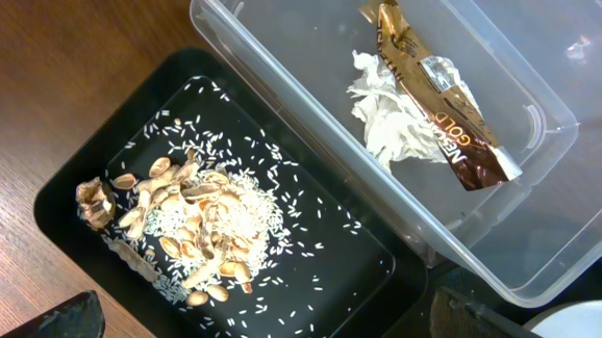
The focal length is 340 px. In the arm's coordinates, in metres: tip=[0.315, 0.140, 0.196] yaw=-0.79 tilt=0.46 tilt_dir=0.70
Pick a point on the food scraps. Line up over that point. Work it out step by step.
Food scraps: at (197, 234)
Going straight down, the gripper lands at: (260, 226)
Gap right in the image ≈ -0.054 m
Gap up in the image ≈ -0.007 m
Image right, in the arm's axes = (cos(yaw), sin(yaw)) = (cos(-0.79), sin(-0.79)) = (0.704, -0.710)
Image up, in the arm's axes = (-sin(yaw), cos(yaw)) = (0.710, 0.704)
Move = gap right · image right + gap up · image up = -0.054 · (0.704, -0.710) + (-0.007) · (0.710, 0.704) = (-0.043, 0.033) m
Target = tip + move = (0.315, 0.140) + (-0.043, 0.033) = (0.272, 0.173) m
Length of the move = √((-0.043)² + 0.033²) = 0.054 m
Lined up before the move (within 0.02 m)? 0.054 ≥ 0.02, so no
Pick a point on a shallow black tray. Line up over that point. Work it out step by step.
Shallow black tray: at (92, 172)
Going straight down, the gripper lands at: (260, 226)
Gap right in the image ≈ -0.140 m
Gap up in the image ≈ 0.046 m
Image right, in the arm's axes = (cos(yaw), sin(yaw)) = (cos(-0.79), sin(-0.79)) = (0.704, -0.710)
Image up, in the arm's axes = (-sin(yaw), cos(yaw)) = (0.710, 0.704)
Move = gap right · image right + gap up · image up = -0.140 · (0.704, -0.710) + 0.046 · (0.710, 0.704) = (-0.066, 0.132) m
Target = tip + move = (0.315, 0.140) + (-0.066, 0.132) = (0.249, 0.272) m
Length of the move = √((-0.066)² + 0.132²) = 0.148 m
Lined up before the move (within 0.02 m)? 0.148 ≥ 0.02, so no
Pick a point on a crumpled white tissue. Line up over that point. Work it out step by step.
Crumpled white tissue: at (383, 114)
Going straight down, the gripper lands at: (260, 226)
Gap right in the image ≈ 0.097 m
Gap up in the image ≈ 0.092 m
Image right, in the arm's axes = (cos(yaw), sin(yaw)) = (cos(-0.79), sin(-0.79)) = (0.704, -0.710)
Image up, in the arm's axes = (-sin(yaw), cos(yaw)) = (0.710, 0.704)
Move = gap right · image right + gap up · image up = 0.097 · (0.704, -0.710) + 0.092 · (0.710, 0.704) = (0.134, -0.004) m
Target = tip + move = (0.315, 0.140) + (0.134, -0.004) = (0.449, 0.136) m
Length of the move = √(0.134² + (-0.004)²) = 0.134 m
Lined up before the move (within 0.02 m)? 0.134 ≥ 0.02, so no
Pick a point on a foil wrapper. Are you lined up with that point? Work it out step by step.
Foil wrapper: at (435, 105)
Going straight down, the gripper lands at: (260, 226)
Gap right in the image ≈ 0.129 m
Gap up in the image ≈ 0.096 m
Image right, in the arm's axes = (cos(yaw), sin(yaw)) = (cos(-0.79), sin(-0.79)) = (0.704, -0.710)
Image up, in the arm's axes = (-sin(yaw), cos(yaw)) = (0.710, 0.704)
Move = gap right · image right + gap up · image up = 0.129 · (0.704, -0.710) + 0.096 · (0.710, 0.704) = (0.159, -0.024) m
Target = tip + move = (0.315, 0.140) + (0.159, -0.024) = (0.474, 0.116) m
Length of the move = √(0.159² + (-0.024)²) = 0.161 m
Lined up (within 0.02 m)? 0.161 ≥ 0.02, so no
